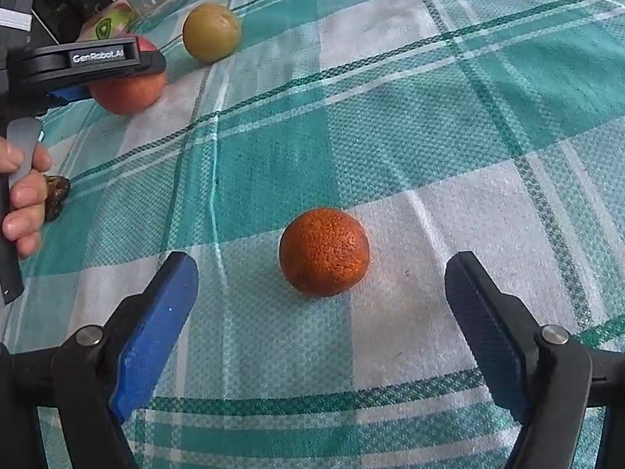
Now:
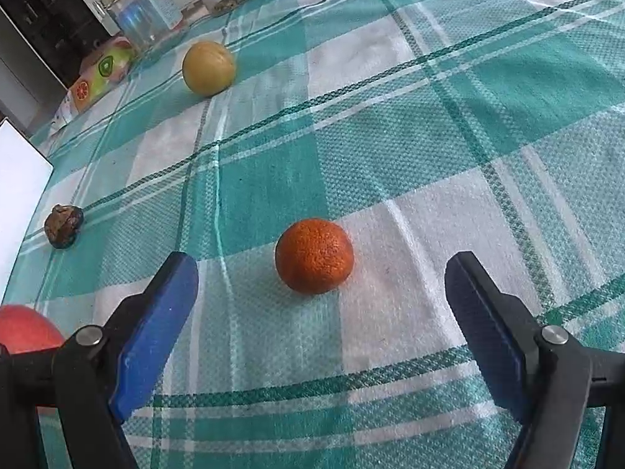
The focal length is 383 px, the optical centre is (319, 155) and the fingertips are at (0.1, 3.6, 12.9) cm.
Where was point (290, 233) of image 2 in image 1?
[299, 224]
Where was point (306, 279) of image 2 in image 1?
[315, 280]
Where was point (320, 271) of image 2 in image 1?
[332, 272]
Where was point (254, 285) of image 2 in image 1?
[252, 279]
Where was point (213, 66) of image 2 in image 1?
[216, 30]
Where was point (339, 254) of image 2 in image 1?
[355, 254]
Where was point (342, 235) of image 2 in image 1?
[358, 231]
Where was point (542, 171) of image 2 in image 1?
[581, 171]
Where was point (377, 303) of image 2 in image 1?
[393, 310]
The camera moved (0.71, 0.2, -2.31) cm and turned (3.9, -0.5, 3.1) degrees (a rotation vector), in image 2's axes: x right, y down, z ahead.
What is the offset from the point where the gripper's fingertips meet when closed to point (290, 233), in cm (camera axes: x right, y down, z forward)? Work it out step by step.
Match in image 1: (299, 224)
Lens distortion: small
Corrected for the turn = (299, 224) rotated by (-3.9, 0.5, -3.1) degrees = (307, 252)
Parallax in y = 252 - 233 = 19 px
Pixels from centre = 252 - 155 = 97 px
Depth = (focal length * move down - pixels from centre * move ahead) / parallax = (383 * 0.2 - 97 * (-2.31)) / 19 = (76.6 - (-224.07)) / 19 = 300.67 / 19 = 15.8 cm
Right of the camera = (x - centre x) * depth / focal length = (290 - 319) * 15.8 / 383 = -1.2 cm
Down from the camera = (y - centre y) * depth / focal length = (233 - 155) * 15.8 / 383 = 3.2 cm
From the fingertips = (right, down, depth) - fingertips = (-1.2, 3.2, 15.8) - (0.1, 3.6, 12.9) = (-1.3, -0.4, 2.9) cm
Is that point where the fingertips would close? no
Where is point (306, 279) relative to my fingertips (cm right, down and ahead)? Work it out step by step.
Match in image 1: (315, 280)
Lens distortion: small
Corrected for the turn = (315, 280) rotated by (-3.9, 0.5, -3.1) degrees = (326, 309)
Parallax in y = 309 - 279 = 30 px
Pixels from centre = 309 - 155 = 154 px
Depth = (focal length * move down - pixels from centre * move ahead) / parallax = (383 * 0.2 - 154 * (-2.31)) / 30 = (76.6 - (-355.74)) / 30 = 432.34 / 30 = 14.4 cm
Right of the camera = (x - centre x) * depth / focal length = (306 - 319) * 14.4 / 383 = -0.5 cm
Down from the camera = (y - centre y) * depth / focal length = (279 - 155) * 14.4 / 383 = 4.7 cm
From the fingertips = (right, down, depth) - fingertips = (-0.5, 4.7, 14.4) - (0.1, 3.6, 12.9) = (-0.6, 1.1, 1.5) cm
Is that point where the fingertips would close? maybe
